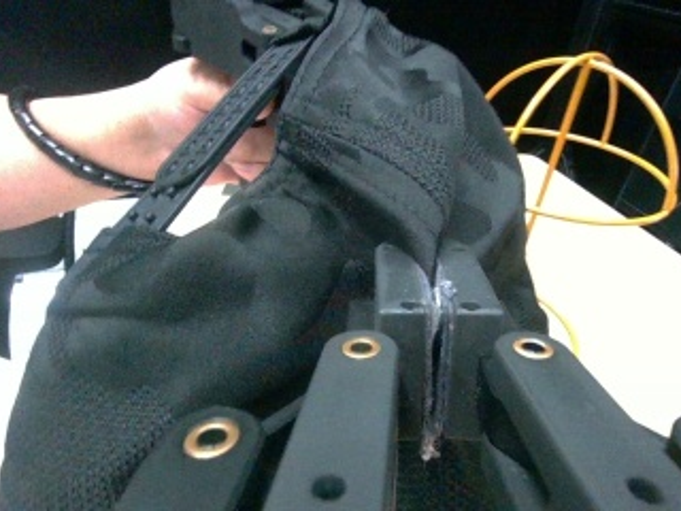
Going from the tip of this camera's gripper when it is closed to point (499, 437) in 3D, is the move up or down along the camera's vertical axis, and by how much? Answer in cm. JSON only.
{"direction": "down", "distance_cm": 2.3}

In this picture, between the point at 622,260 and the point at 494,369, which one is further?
the point at 622,260

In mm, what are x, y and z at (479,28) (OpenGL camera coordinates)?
(376, 610, -1215)

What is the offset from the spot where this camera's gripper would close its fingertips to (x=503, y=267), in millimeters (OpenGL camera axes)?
(34, 3, -31)

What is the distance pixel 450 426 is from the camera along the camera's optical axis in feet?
0.272

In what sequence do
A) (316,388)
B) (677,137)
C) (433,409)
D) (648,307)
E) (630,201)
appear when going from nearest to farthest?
(316,388) → (433,409) → (648,307) → (677,137) → (630,201)

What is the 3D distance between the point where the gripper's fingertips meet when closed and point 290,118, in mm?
51

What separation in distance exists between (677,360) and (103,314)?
1.653 feet

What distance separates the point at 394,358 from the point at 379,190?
49 mm

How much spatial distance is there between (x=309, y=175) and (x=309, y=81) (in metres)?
0.033

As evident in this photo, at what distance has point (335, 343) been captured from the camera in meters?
0.075

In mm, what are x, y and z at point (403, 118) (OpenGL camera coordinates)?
(18, 38, -127)

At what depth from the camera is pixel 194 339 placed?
9.5 cm

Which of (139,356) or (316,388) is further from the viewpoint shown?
(139,356)

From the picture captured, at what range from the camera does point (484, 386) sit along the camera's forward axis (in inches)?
3.05

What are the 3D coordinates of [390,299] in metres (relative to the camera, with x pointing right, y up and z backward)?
(0.009, -0.008, -0.083)

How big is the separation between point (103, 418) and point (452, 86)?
0.124 metres

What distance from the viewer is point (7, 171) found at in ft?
1.077

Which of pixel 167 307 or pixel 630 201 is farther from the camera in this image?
pixel 630 201

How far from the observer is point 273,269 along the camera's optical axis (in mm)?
104

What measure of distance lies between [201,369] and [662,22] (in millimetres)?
1561

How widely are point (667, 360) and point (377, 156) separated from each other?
0.451 m

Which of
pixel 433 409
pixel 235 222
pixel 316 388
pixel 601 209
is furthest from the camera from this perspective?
pixel 601 209

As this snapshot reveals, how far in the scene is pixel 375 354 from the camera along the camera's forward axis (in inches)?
2.81

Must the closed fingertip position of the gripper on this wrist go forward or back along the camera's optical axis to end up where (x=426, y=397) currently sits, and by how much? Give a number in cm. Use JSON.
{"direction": "back", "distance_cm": 2.9}

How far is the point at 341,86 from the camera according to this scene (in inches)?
5.12

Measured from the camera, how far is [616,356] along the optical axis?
42.2 centimetres
